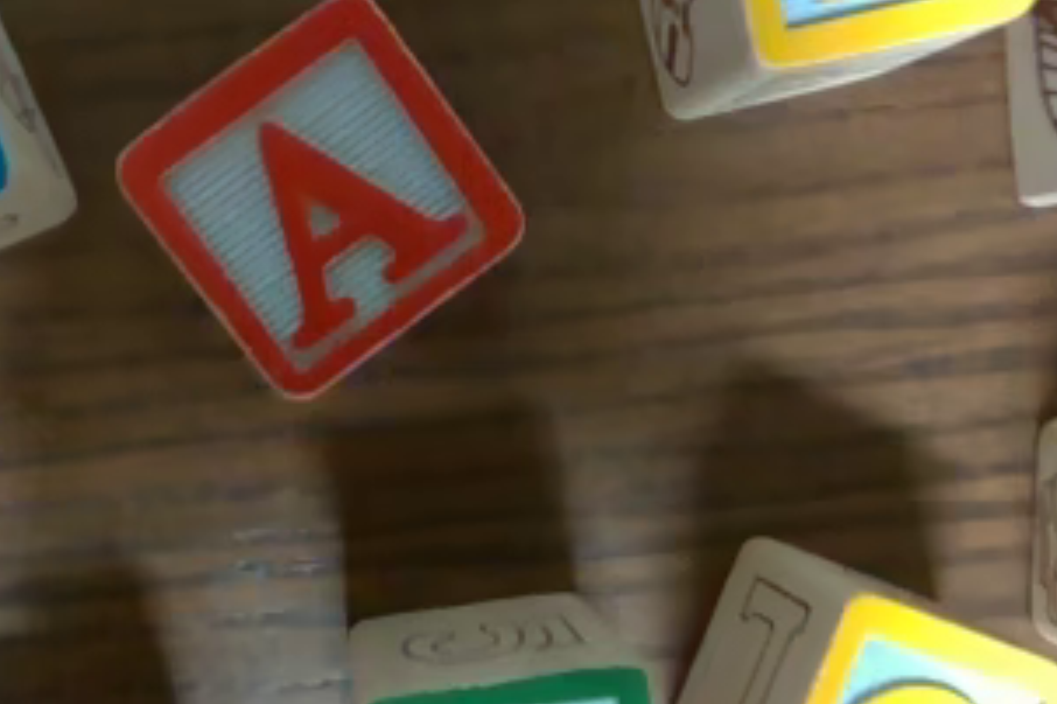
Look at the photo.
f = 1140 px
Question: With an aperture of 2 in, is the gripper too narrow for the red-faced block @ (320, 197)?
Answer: No.

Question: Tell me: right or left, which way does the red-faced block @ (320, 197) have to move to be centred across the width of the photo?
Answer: Right.

